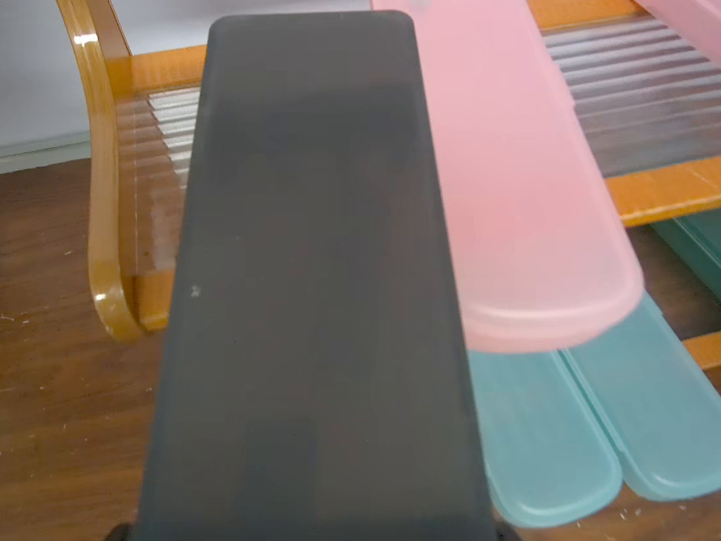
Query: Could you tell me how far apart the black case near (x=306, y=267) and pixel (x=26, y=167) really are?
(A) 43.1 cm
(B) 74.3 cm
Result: A
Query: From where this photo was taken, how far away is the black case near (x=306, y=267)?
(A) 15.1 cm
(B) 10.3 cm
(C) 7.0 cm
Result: B
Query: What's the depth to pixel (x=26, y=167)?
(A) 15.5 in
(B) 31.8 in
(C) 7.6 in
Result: A
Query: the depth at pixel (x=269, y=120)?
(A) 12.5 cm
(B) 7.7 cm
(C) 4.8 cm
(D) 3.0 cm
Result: A
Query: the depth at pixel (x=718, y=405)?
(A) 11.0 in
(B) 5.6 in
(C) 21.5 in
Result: A
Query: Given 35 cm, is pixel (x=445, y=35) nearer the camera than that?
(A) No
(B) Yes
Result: B
